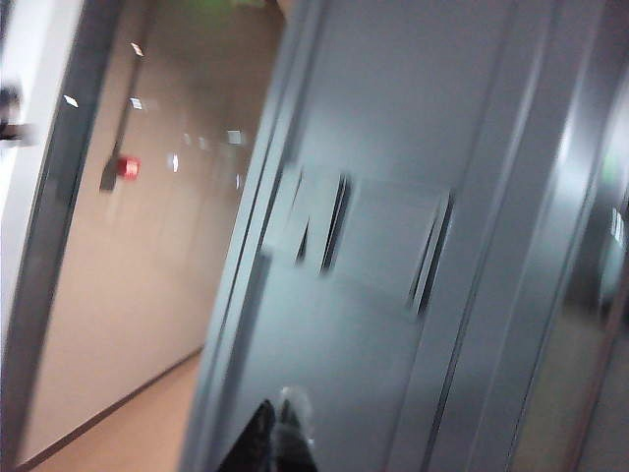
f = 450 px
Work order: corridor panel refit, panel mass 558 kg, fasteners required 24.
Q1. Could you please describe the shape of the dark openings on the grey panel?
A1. They are mostly long, narrow slits, with one shorter one that looks like a thin triangle.

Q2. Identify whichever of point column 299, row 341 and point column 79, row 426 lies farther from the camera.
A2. Point column 79, row 426

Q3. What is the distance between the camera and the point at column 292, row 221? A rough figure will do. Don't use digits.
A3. Sixteen inches

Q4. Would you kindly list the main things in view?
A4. There is a grey metal panel with dark slots, a beige wall with a small wall-mounted fitting, a stretch of floor, and a dark pointed object at the bottom edge.

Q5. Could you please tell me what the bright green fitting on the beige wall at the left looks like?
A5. The fitting on that wall is actually red, not green, and it looks small and boxy.

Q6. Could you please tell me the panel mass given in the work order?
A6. 558 kg

